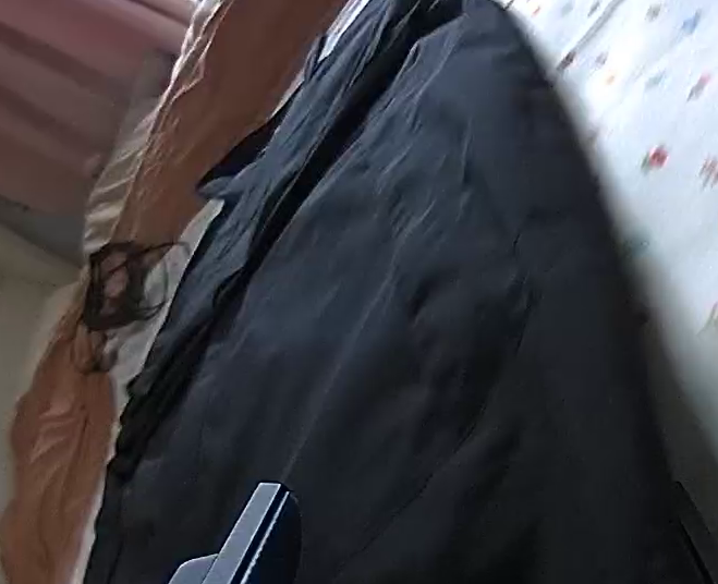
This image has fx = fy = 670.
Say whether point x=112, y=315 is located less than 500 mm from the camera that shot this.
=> no
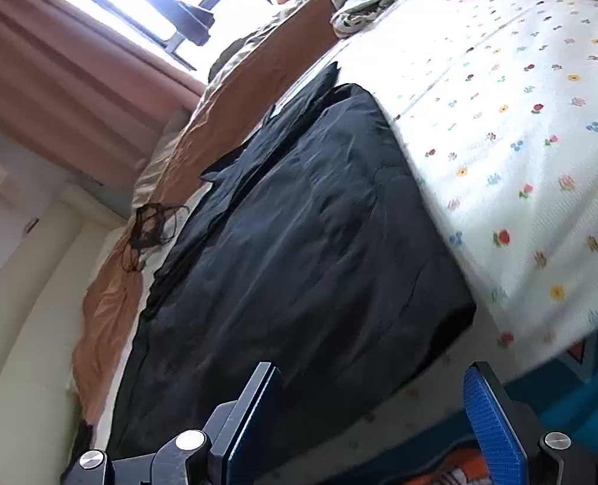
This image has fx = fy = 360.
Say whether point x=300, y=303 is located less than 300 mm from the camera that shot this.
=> yes
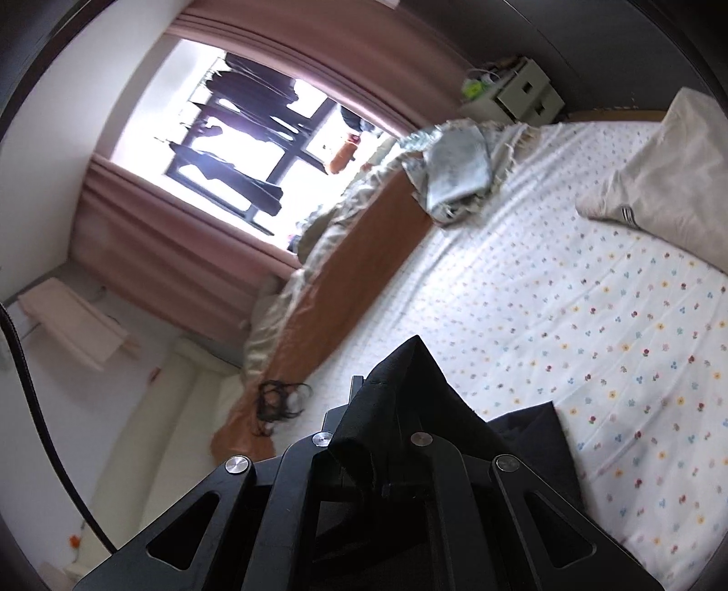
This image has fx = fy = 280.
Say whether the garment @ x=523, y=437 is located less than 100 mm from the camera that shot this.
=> no
